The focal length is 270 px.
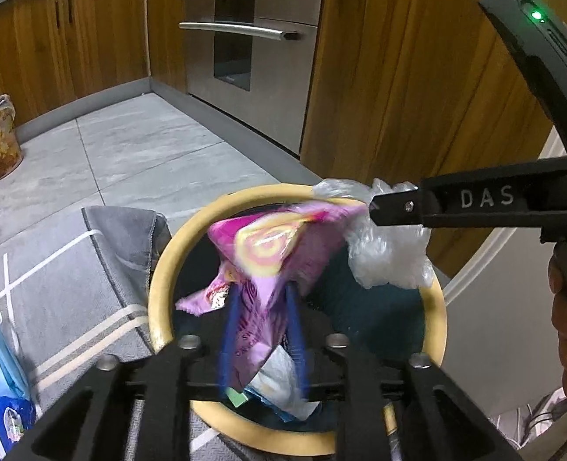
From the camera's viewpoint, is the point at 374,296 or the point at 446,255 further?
the point at 446,255

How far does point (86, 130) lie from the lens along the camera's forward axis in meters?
0.883

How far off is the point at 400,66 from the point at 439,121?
107 mm

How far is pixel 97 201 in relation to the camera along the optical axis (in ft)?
1.980

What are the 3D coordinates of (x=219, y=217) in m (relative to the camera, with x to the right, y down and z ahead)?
(-0.062, -0.013, 0.258)

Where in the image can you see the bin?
[163, 271]

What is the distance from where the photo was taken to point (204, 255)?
25.6 centimetres

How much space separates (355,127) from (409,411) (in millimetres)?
494

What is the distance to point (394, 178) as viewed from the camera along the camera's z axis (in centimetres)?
46.1

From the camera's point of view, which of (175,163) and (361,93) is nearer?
(361,93)

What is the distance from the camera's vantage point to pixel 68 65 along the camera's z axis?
2.488 feet

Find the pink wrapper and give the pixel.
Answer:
(264,254)

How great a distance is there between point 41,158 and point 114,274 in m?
0.988

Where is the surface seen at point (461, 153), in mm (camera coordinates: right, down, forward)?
(279, -116, 341)

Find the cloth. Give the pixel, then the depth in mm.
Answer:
[58, 289], 199 mm

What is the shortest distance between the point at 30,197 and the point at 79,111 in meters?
0.649

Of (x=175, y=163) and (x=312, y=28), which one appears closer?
(x=312, y=28)

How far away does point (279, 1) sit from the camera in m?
0.423

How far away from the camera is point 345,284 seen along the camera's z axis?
1.131ft

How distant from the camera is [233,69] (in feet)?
2.121
